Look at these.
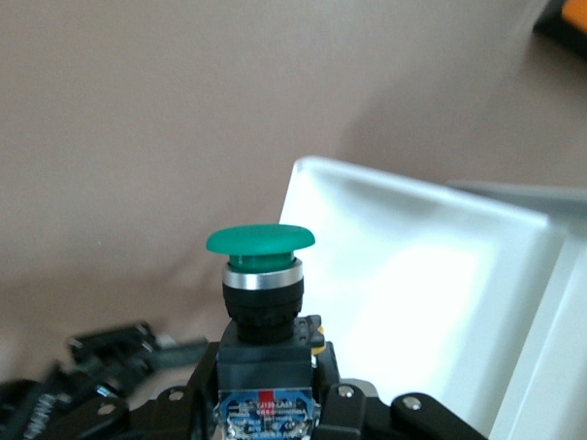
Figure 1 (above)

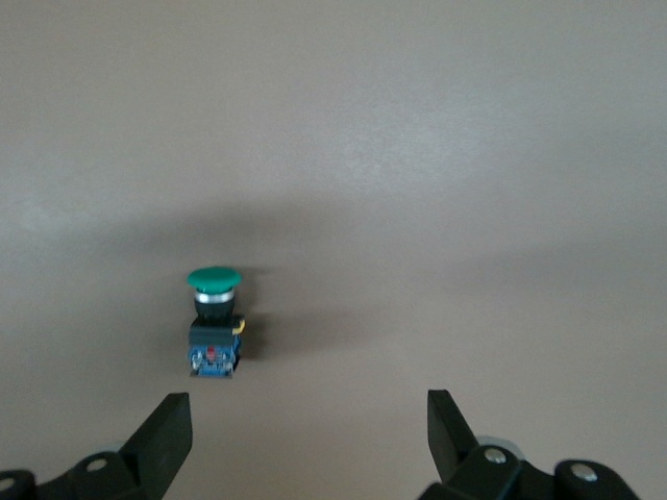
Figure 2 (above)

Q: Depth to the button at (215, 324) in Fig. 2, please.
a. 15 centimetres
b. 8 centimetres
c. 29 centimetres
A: c
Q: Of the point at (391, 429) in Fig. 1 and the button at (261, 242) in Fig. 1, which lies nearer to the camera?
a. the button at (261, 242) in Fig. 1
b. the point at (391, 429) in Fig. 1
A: b
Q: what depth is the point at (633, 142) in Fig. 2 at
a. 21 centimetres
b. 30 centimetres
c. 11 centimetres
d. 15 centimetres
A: b
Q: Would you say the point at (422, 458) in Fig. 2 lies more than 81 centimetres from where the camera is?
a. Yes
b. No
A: b
